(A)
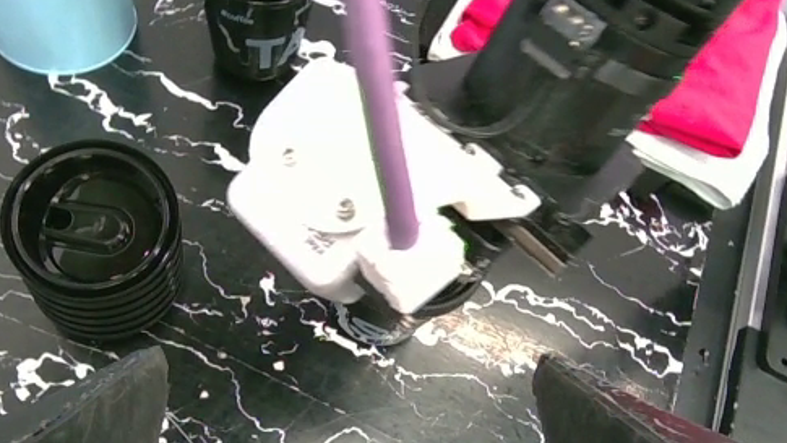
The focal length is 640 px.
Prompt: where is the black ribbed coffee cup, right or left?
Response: left

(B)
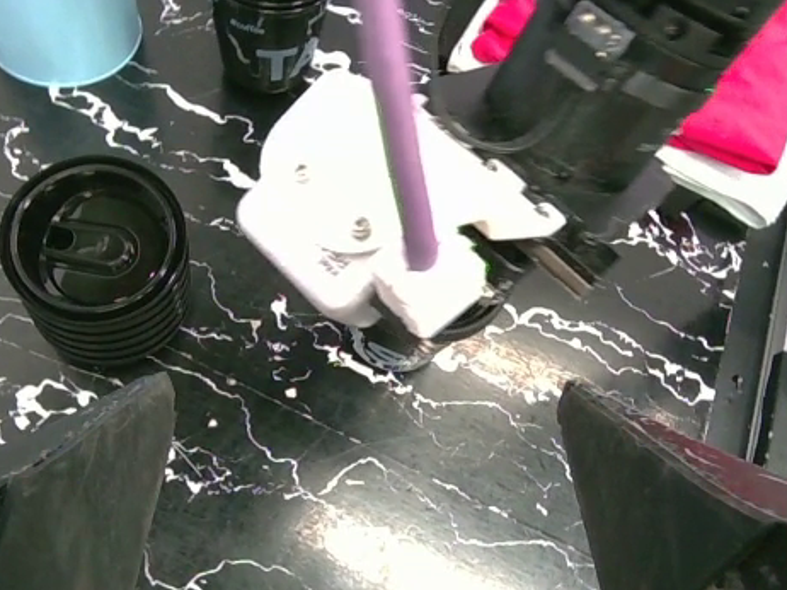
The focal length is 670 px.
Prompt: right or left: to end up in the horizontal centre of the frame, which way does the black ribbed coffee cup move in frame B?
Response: right

